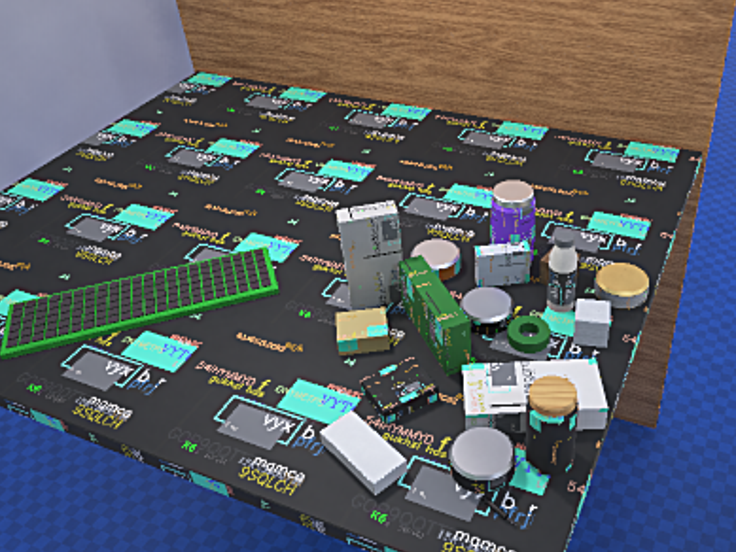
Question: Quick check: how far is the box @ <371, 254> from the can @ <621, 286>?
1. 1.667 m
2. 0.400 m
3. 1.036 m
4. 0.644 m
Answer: 2

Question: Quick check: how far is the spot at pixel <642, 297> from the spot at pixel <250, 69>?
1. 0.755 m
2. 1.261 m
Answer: 2

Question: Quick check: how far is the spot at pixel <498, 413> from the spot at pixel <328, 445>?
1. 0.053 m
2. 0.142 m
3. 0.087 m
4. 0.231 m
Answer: 4

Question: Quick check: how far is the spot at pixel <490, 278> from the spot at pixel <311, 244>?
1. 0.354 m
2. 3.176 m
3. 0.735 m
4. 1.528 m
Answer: 1

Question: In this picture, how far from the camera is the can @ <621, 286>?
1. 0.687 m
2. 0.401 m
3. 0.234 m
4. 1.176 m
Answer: 4

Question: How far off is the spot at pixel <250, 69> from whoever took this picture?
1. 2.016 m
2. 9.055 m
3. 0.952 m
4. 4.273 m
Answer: 1

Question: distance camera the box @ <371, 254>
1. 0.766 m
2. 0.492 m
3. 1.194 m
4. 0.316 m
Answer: 3

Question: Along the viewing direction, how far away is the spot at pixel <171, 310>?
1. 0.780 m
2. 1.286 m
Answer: 2

